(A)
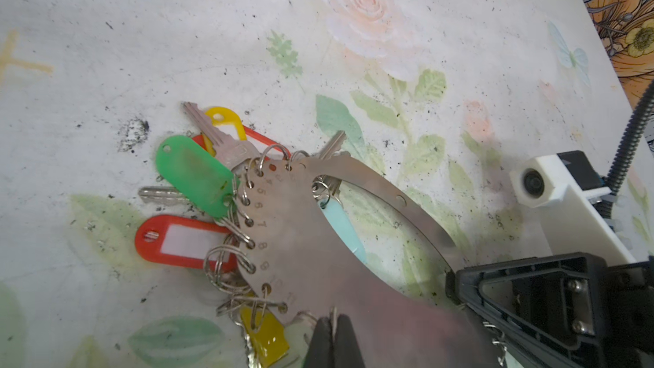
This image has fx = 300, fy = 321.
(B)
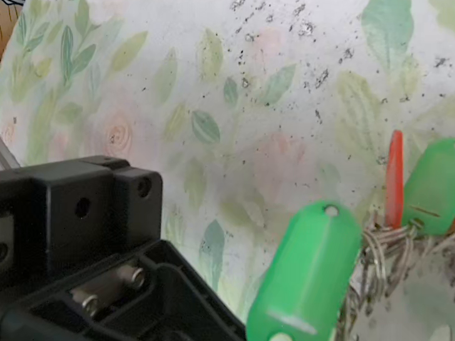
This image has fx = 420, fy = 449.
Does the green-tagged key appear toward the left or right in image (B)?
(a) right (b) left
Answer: (a) right
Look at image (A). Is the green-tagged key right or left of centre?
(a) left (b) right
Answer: (a) left
